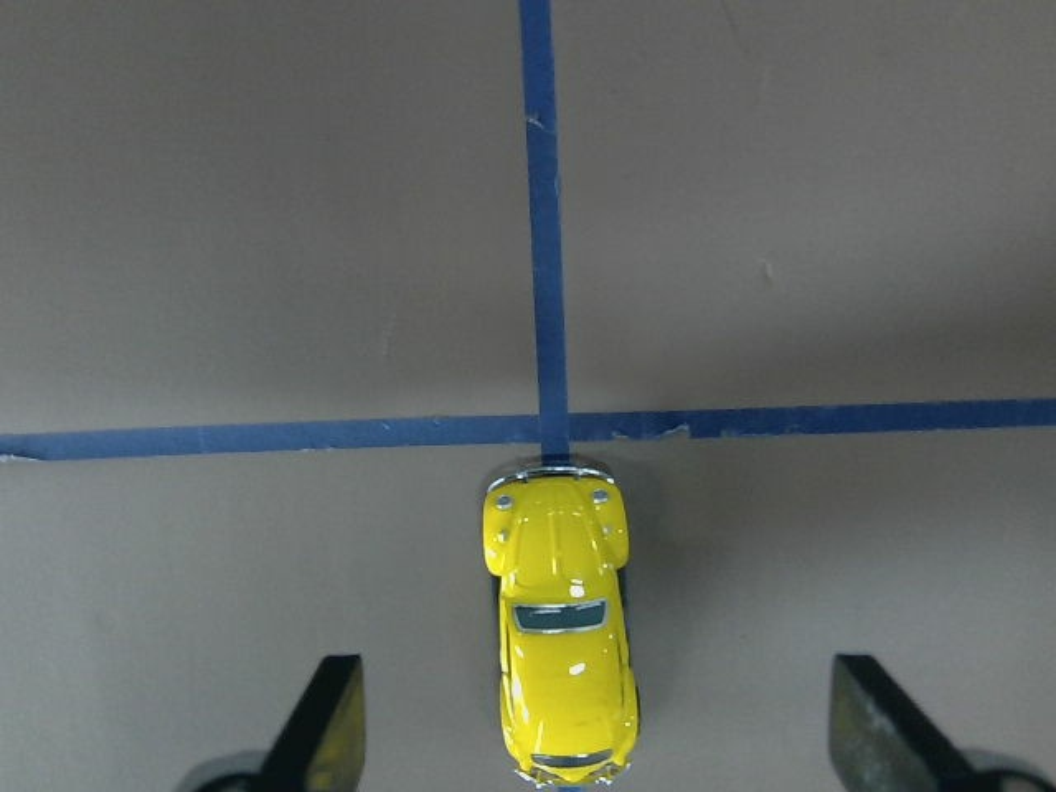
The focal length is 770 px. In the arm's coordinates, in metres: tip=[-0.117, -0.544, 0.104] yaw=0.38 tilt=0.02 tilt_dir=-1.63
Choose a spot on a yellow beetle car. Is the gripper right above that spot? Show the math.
Yellow beetle car: pixel (555, 518)
Where the gripper would land: (577, 553)
Offset right in the image ≈ -0.007 m
Offset up in the image ≈ 0.010 m
Image right, in the arm's axes = (cos(yaw), sin(yaw)) = (cos(0.38), sin(0.38)) = (0.929, 0.371)
Image up, in the arm's axes = (-sin(yaw), cos(yaw)) = (-0.371, 0.929)
Move = offset right × image right + offset up × image up = -0.007 × (0.929, 0.371) + 0.010 × (-0.371, 0.929) = (-0.010, 0.007) m
Target = tip + move = (-0.117, -0.544) + (-0.010, 0.007) = (-0.127, -0.537) m
Distance to move = √((-0.010)² + 0.007²) = 0.012 m
Lined up (within 0.02 m)? 0.012 < 0.02, so yes
